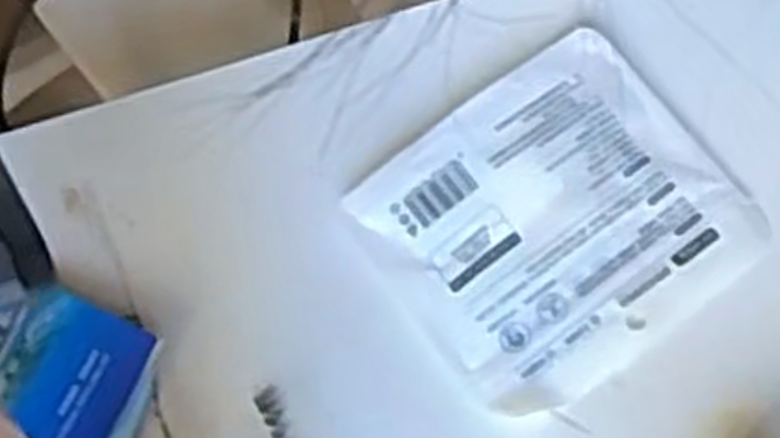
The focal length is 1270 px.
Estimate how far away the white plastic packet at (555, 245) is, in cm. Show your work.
Opposite edges: (420, 327), (683, 124)
Real size ≈ 13.5 cm
Apparent size = √((683 - 420)² + (327 - 124)²) = 332 px
Distance = focal length × real size / apparent size = 1270 × 13.5 / 332 = 51.6 cm
